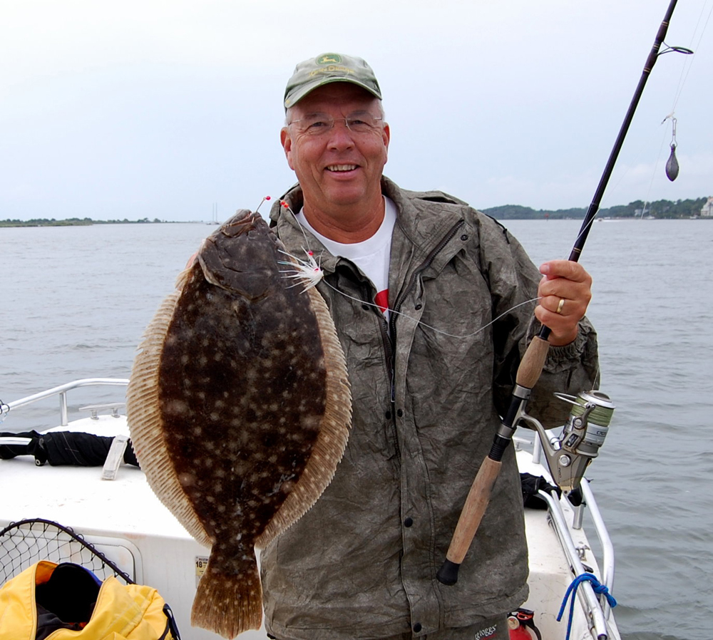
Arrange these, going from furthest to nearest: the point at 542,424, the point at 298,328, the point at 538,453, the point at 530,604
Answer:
the point at 538,453 > the point at 530,604 > the point at 542,424 > the point at 298,328

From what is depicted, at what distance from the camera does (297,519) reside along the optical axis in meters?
2.12

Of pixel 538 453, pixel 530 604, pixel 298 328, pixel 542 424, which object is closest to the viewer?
pixel 298 328

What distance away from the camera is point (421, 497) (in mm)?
2271

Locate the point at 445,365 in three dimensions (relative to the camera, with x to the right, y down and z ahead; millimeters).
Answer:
(311, 161, 2293)

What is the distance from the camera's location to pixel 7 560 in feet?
12.1

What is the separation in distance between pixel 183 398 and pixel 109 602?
3.90ft

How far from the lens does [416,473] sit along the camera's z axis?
7.39 feet

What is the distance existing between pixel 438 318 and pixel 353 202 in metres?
0.51

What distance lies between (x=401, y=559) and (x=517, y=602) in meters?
0.46

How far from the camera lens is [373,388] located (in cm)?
226

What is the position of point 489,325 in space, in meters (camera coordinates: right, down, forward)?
(0.48, 0.02, 2.35)

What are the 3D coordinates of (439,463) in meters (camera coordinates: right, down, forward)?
(0.29, 0.50, 2.29)

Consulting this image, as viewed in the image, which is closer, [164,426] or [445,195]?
[164,426]

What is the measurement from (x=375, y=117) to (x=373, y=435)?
1.16 m

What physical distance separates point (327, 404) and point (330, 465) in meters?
0.20

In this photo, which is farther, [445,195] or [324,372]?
[445,195]

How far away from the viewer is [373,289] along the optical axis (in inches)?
91.1

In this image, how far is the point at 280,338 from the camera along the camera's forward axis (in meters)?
1.99

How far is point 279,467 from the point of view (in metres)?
2.07

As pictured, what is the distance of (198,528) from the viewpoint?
2.09 metres

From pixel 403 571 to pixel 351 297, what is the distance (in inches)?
38.3

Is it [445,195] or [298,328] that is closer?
[298,328]
